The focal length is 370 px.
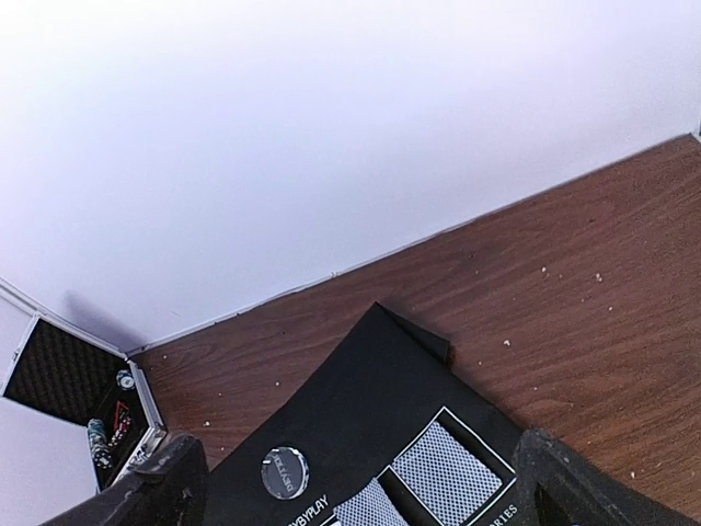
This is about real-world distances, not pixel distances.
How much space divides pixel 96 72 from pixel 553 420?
0.535m

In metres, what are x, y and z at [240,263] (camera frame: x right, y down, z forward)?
(-0.158, 0.004, 0.494)

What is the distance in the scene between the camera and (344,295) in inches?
18.59

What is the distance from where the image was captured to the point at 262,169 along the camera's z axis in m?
0.382

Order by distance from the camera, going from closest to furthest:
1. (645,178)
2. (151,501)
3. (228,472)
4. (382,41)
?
1. (151,501)
2. (382,41)
3. (645,178)
4. (228,472)

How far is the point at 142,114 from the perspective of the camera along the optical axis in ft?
1.050

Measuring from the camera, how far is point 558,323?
309 mm

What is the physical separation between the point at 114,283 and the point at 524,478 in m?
0.632

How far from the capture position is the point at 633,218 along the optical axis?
31.5 centimetres

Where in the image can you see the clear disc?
[285,472]

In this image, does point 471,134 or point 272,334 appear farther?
point 272,334

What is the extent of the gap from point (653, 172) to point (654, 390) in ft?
0.819

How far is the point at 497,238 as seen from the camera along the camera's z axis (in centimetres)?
39.7

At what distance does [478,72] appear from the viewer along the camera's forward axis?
0.302 metres

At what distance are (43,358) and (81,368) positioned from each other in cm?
8.3

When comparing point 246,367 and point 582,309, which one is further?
point 246,367

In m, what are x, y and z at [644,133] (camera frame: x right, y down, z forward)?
(0.344, -0.152, 0.332)

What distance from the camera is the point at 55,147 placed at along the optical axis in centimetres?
33.2
